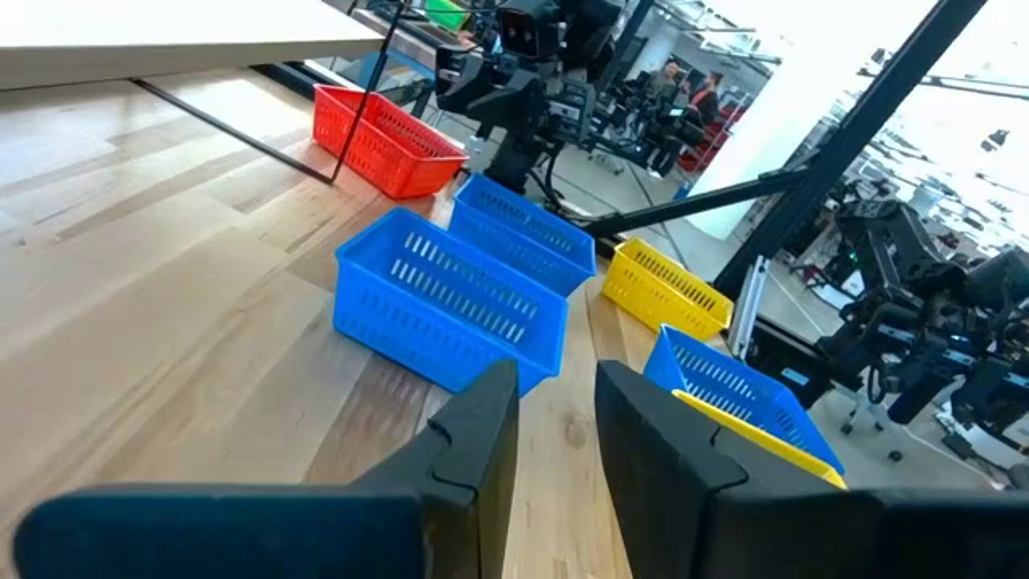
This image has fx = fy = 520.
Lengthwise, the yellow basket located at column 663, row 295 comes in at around 14.9 cm.
